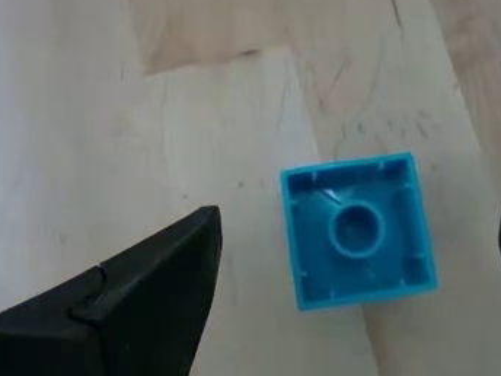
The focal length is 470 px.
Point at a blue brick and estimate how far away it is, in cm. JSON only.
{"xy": [361, 255], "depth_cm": 10.6}
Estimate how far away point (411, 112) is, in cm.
13.8
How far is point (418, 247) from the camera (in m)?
0.107
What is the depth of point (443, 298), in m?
0.126
